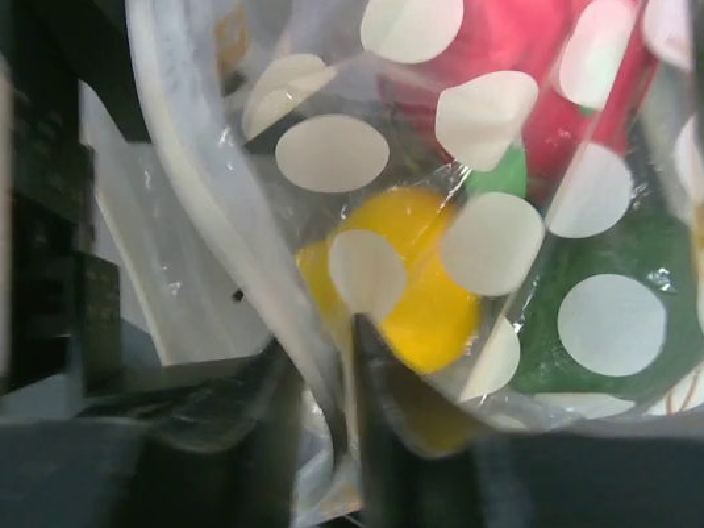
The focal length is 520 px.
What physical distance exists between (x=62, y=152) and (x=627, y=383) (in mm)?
186

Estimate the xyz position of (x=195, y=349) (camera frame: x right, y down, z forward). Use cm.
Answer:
(-8.5, 4.7, 28.0)

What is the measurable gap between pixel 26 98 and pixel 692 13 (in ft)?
0.688

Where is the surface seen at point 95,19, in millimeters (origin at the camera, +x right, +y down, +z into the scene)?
(-53, -51, 104)

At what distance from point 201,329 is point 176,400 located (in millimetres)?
162

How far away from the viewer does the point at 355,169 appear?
17.4 centimetres

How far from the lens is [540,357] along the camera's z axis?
0.583ft

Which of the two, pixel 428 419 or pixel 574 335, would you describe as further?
pixel 574 335

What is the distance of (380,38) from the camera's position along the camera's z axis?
171 mm

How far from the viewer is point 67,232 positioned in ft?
0.399

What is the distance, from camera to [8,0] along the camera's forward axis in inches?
3.55

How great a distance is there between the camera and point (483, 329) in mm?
176

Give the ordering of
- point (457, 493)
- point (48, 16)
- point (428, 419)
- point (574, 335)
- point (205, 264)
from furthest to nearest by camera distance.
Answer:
1. point (205, 264)
2. point (574, 335)
3. point (48, 16)
4. point (428, 419)
5. point (457, 493)

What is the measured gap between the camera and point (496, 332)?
0.177 meters

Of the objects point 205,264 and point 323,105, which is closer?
point 323,105

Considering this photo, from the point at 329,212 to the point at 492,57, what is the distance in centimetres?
7.4

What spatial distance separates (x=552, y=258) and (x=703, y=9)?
0.103 m

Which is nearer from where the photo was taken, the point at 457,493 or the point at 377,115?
the point at 457,493

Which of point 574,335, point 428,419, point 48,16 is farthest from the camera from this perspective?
point 574,335

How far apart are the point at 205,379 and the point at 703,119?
0.196 meters

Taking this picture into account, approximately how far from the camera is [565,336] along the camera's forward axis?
176 mm

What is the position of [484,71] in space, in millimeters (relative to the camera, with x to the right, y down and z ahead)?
(44, -63, 168)

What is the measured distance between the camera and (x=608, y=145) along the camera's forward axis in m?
0.177
